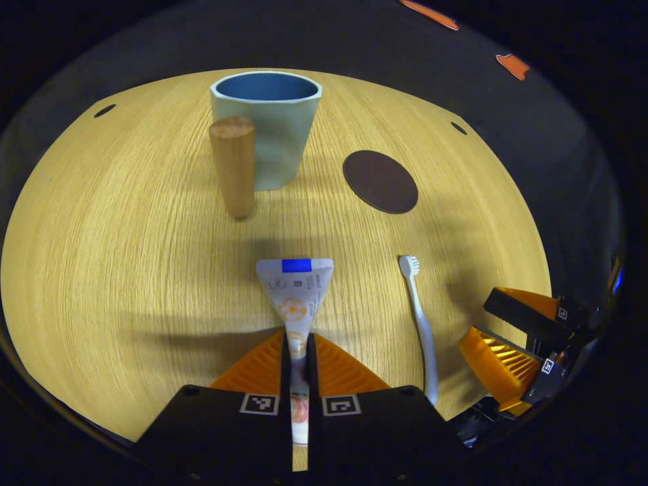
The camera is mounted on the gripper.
Distance of the dark round coaster at 380,181 from the lens in centimetres? 24.3cm or so.
What is the distance between the camera and the pale blue cup at 267,128 in centimetres? Close to 12.6cm.
Is the white toothpaste tube at 298,290 less than 6.7cm out from the lens? no
The white toothbrush at 419,317 further away than the spot at 160,345? yes
Identify the one closer to the camera: the spot at 331,331 or the spot at 367,131. It looks like the spot at 331,331 is nearer.
Report the point-to-point distance between the pale blue cup at 267,128 and the white toothpaste tube at 298,290. Answer in centimetres. That's roughly 13.0cm.
Can you tell if the wooden peg handle at 232,165 is closer to the camera than the spot at 272,314? yes
